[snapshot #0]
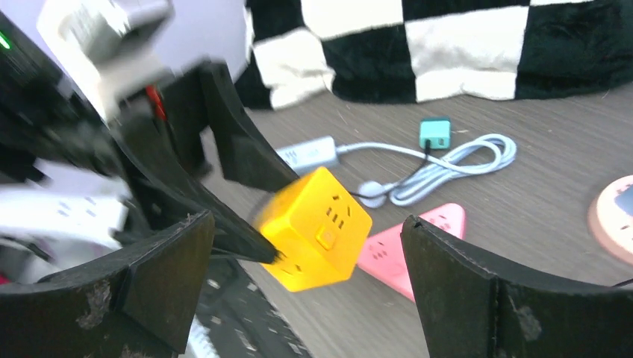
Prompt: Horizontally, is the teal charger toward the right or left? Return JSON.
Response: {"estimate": "right"}

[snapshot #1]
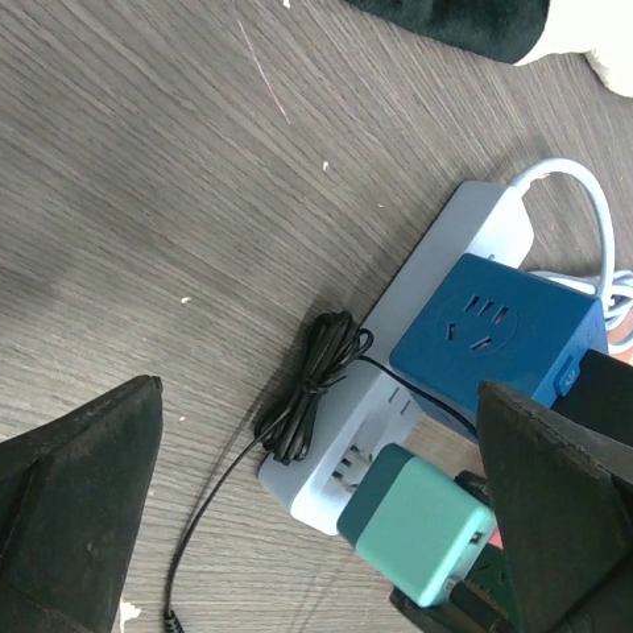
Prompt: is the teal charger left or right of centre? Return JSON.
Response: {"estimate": "right"}

